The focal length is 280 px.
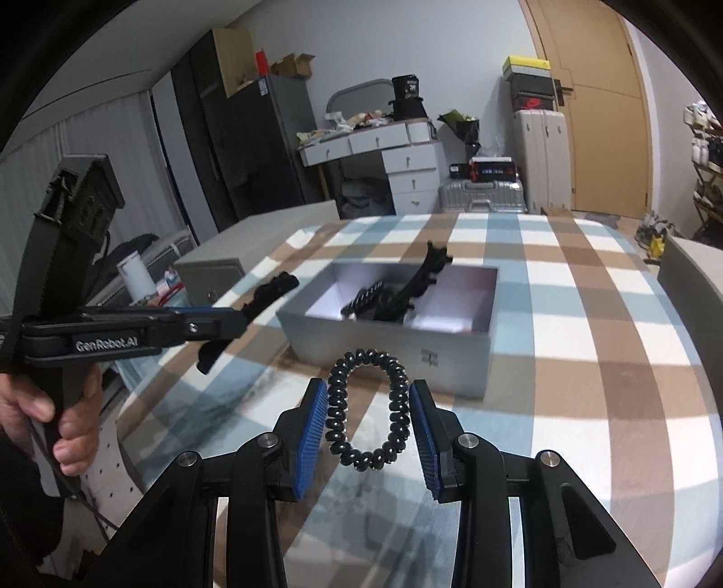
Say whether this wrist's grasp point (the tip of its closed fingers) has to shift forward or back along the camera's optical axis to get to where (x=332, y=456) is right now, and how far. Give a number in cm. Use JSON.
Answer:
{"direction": "forward", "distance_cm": 5.3}

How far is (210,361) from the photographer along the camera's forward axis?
16.1cm

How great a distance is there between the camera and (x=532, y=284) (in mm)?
295

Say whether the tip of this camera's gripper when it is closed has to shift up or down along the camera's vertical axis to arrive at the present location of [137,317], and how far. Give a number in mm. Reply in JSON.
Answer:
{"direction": "up", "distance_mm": 35}

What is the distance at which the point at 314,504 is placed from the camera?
0.499 feet

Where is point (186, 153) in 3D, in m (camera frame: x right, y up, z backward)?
(-1.907, 1.679, -2.082)

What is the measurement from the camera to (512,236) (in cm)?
41.5

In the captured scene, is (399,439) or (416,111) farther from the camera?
(416,111)

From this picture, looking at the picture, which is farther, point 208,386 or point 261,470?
point 208,386

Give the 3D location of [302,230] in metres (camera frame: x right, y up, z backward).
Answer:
(-0.160, 0.200, -0.632)

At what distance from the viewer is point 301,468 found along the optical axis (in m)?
0.070

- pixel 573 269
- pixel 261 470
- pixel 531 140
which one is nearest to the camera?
pixel 261 470

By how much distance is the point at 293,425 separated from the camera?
0.282 feet

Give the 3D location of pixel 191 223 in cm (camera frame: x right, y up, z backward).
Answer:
(-207.6, 106.5, -265.1)

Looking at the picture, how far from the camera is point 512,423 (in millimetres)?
169

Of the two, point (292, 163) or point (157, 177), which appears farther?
point (157, 177)

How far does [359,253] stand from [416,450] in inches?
14.43

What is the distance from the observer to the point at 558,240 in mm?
375

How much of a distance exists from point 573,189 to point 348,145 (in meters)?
1.680

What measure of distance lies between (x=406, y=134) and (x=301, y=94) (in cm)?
112.0

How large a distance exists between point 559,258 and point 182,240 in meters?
1.926

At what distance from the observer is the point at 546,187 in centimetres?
123.6

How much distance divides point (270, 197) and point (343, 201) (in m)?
0.630

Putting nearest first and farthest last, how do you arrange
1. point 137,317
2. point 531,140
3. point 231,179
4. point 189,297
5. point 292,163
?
point 137,317
point 189,297
point 531,140
point 292,163
point 231,179

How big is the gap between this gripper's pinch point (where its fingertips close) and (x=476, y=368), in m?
0.086

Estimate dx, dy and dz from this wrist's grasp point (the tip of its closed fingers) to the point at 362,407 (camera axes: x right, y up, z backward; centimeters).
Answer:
(-0.7, -3.8, -8.6)

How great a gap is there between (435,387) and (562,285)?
21.8 centimetres
